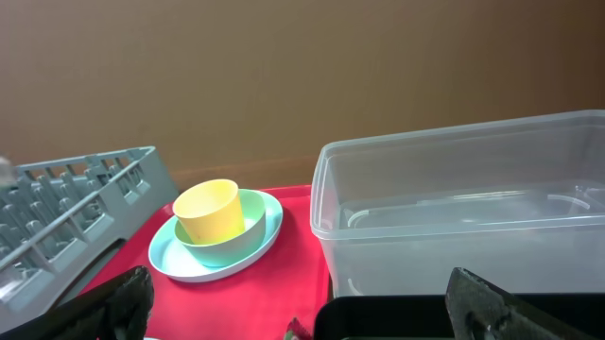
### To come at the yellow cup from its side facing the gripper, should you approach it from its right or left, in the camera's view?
right

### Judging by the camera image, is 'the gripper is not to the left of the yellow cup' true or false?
true

